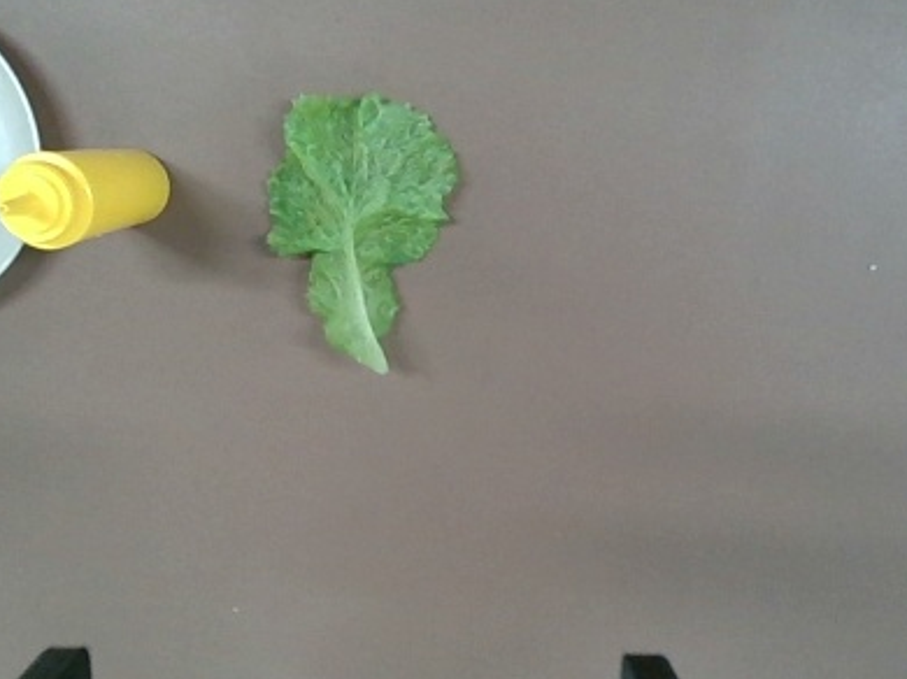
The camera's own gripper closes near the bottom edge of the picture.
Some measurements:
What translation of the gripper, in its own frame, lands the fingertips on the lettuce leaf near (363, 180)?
2.3 centimeters left, then 11.7 centimeters up, then 41.3 centimeters forward
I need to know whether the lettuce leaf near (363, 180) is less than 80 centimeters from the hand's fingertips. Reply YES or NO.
YES
